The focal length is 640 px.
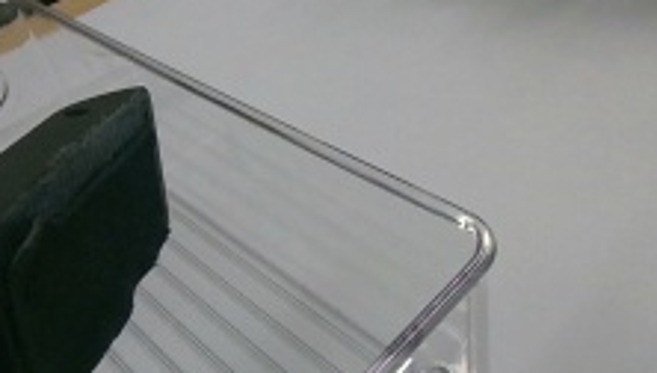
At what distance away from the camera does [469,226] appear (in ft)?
0.418

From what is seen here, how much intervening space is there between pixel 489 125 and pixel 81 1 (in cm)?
38.0

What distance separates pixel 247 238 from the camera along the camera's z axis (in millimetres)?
245

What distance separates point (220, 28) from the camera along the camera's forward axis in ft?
1.267

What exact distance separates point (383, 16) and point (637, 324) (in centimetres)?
23.1

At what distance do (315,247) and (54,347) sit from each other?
0.530ft

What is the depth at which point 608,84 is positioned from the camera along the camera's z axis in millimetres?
270

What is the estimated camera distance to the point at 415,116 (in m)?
0.280

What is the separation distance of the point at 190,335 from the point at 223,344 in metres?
0.013

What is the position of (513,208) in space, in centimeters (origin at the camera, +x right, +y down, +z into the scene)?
(6.7, 0.8, 22.7)

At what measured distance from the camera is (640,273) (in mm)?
194

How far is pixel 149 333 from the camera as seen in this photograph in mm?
219

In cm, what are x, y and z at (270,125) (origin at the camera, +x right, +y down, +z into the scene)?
(-1.5, -1.6, 17.0)

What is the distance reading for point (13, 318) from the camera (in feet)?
0.226

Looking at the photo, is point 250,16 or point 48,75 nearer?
point 48,75

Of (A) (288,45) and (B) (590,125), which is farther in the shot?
(A) (288,45)

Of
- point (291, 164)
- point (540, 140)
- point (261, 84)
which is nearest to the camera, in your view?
point (540, 140)

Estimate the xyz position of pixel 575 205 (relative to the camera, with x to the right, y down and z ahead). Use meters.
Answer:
(0.088, 0.007, 0.221)

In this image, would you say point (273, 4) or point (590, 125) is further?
point (273, 4)

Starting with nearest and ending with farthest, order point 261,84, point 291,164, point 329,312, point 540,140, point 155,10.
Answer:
point 329,312, point 540,140, point 291,164, point 261,84, point 155,10

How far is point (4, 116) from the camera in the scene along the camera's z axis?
346 millimetres

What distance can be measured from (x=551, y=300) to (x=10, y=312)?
0.534ft

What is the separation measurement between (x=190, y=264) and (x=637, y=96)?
0.194 m
